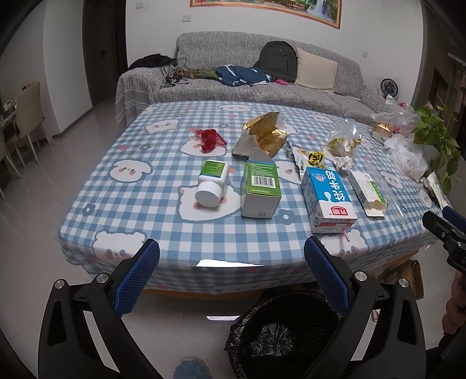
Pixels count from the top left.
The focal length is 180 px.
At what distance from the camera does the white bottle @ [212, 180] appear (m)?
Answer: 0.256
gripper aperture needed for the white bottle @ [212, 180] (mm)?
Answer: 43
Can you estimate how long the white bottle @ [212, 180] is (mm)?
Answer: 73
